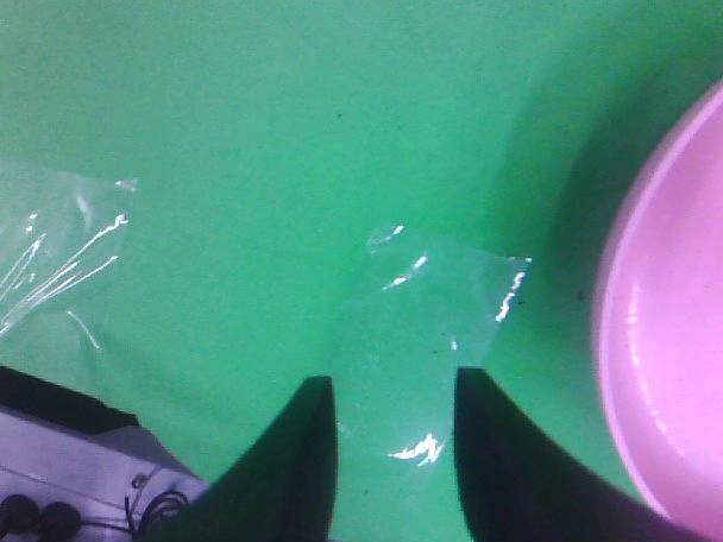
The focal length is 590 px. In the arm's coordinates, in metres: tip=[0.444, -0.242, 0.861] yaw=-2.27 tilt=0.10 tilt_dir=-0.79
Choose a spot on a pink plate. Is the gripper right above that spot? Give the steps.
Pink plate: at (690, 355)
Going straight down, the gripper lands at: (384, 286)
Offset right in the image ≈ 0.114 m
Offset up in the image ≈ -0.023 m
Image right, in the arm's axes = (cos(yaw), sin(yaw)) = (cos(-2.27), sin(-2.27)) = (-0.644, -0.765)
Image up, in the arm's axes = (-sin(yaw), cos(yaw)) = (0.765, -0.644)
Move = offset right × image right + offset up × image up = 0.114 × (-0.644, -0.765) + (-0.023) × (0.765, -0.644) = (-0.091, -0.072) m
Target = tip + move = (0.444, -0.242) + (-0.091, -0.072) = (0.353, -0.314) m
Length of the move = √((-0.091)² + (-0.072)²) = 0.116 m
Lined up (within 0.02 m)? 0.116 ≥ 0.02, so no
